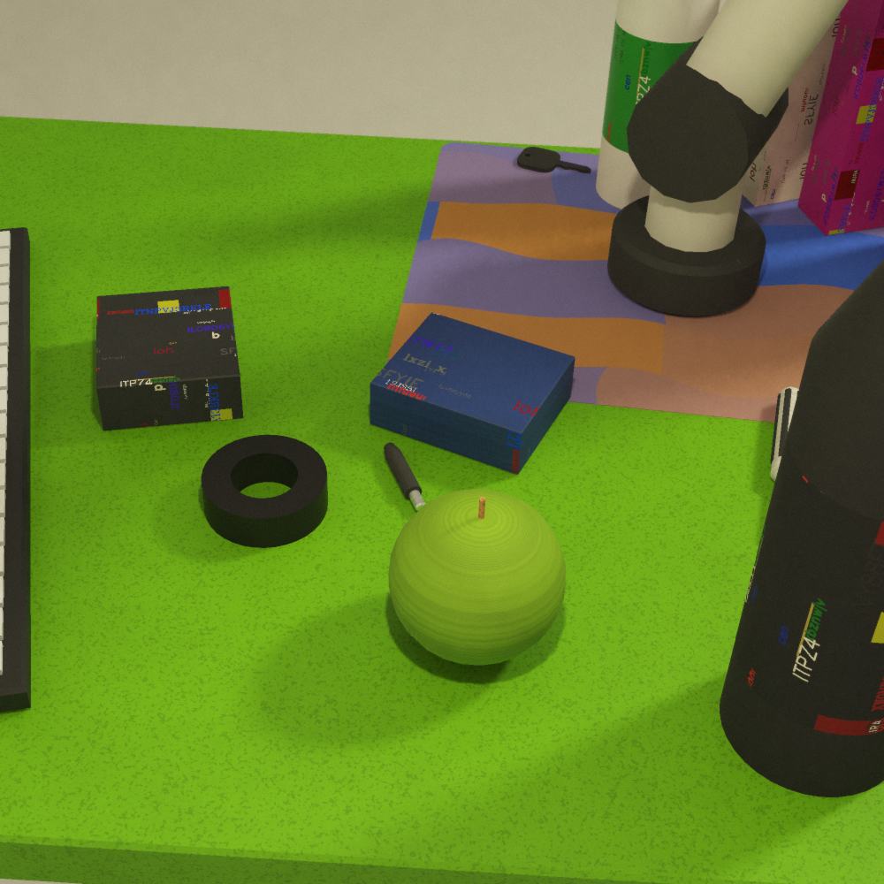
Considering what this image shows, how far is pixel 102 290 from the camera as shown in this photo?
808 mm

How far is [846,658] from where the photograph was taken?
0.506 meters

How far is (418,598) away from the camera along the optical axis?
1.866 feet

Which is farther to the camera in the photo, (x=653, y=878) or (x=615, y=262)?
(x=615, y=262)

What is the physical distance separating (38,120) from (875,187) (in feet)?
1.826

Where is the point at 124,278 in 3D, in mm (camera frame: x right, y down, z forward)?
(-186, -95, 818)

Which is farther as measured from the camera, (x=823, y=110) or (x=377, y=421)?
(x=823, y=110)

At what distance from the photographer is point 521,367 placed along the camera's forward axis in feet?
2.358

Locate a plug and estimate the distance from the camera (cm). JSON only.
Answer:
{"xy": [404, 475], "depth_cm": 68.3}

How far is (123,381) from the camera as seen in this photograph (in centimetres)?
69.9

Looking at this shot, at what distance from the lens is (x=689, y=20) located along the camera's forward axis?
0.809m

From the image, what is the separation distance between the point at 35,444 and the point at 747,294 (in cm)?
40.5

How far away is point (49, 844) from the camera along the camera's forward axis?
20.99 inches

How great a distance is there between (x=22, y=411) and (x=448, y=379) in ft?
0.705

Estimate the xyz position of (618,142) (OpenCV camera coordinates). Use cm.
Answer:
(11.0, -18.6, 87.0)

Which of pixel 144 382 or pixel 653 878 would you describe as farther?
pixel 144 382

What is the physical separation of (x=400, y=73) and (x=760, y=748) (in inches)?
102.33

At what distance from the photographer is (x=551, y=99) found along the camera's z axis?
2.917 meters

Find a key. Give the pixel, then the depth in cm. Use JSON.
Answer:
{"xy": [545, 161], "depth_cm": 93.2}
